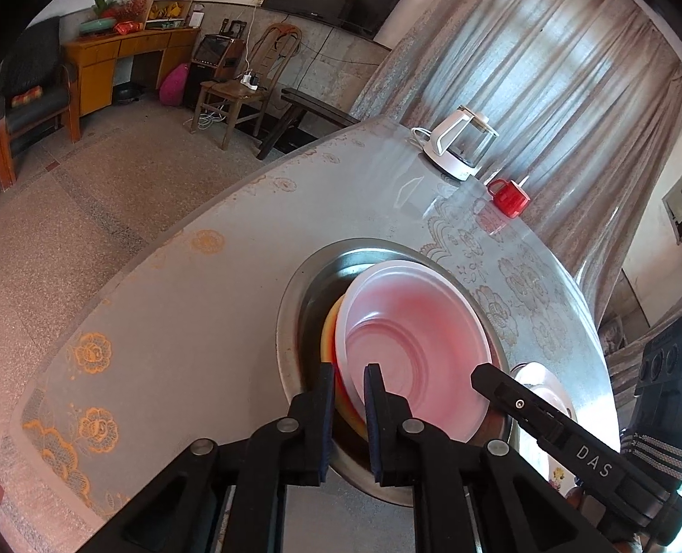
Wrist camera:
In three-dimensional space, how far apart are point (364, 163) and point (112, 232)?
Answer:
~1.25 meters.
Of point (568, 193) and point (259, 123), which sits deeper in the scene?
Answer:
Point (259, 123).
Let me know whether point (134, 283) is farther from the camera than 0.34 meters.
Answer:
No.
Is distance camera to point (112, 232) smaller than 1.9 meters?
Answer:
Yes.
what depth is point (364, 163) at
Answer:
~0.42 meters.
Where along the depth axis is point (234, 77), counting from the camera?
Answer:
~1.65 meters.
Point (234, 77) is how far from point (568, 193)?
Answer:
~2.54 meters.
0.66 meters: is point (430, 92) farther than that from the camera?
Answer:
Yes.
